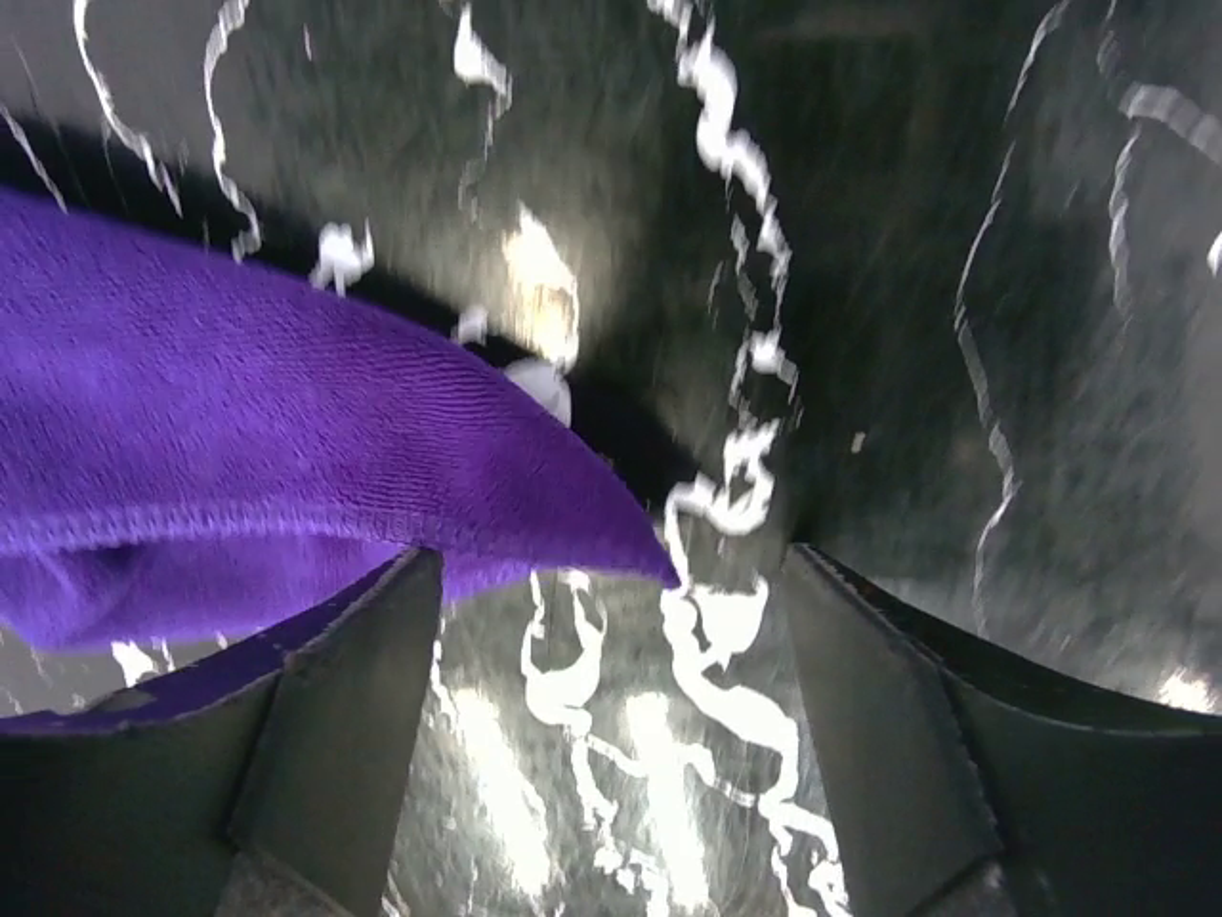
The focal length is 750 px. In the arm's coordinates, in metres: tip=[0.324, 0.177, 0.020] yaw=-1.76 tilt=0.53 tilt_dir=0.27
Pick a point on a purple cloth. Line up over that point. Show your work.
Purple cloth: at (231, 438)
Going straight down, the gripper lands at: (609, 564)
Offset right in the picture ≈ -0.065 m
Offset up in the picture ≈ 0.029 m
Picture right, in the arm's axes = (cos(yaw), sin(yaw)) = (cos(-1.76), sin(-1.76)) = (-0.188, -0.982)
Picture up, in the arm's axes = (-sin(yaw), cos(yaw)) = (0.982, -0.188)
Move = offset right × picture right + offset up × picture up = -0.065 × (-0.188, -0.982) + 0.029 × (0.982, -0.188) = (0.041, 0.058) m
New position = tip + move = (0.324, 0.177) + (0.041, 0.058) = (0.365, 0.235) m
Length of the move = √(0.041² + 0.058²) = 0.071 m
Lined up to begin with (within 0.02 m)? 0.071 ≥ 0.02, so no
